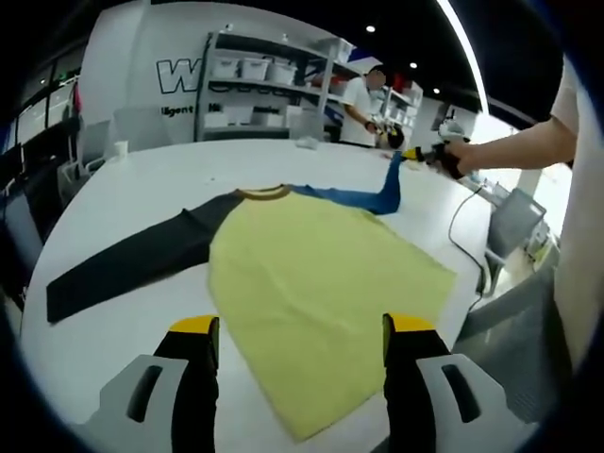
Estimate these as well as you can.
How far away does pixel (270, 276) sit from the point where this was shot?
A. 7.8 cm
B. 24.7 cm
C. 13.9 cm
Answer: B
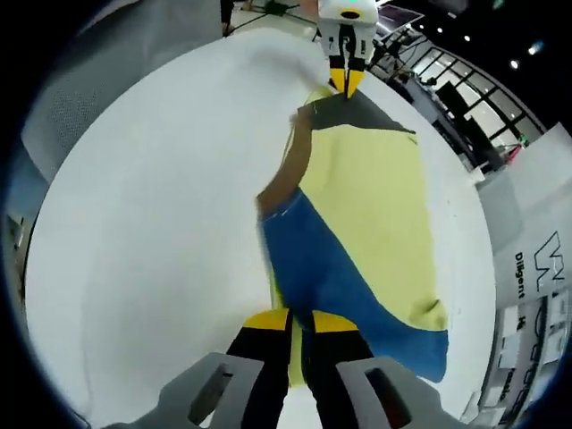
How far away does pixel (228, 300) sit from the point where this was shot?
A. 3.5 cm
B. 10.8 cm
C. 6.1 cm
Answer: B
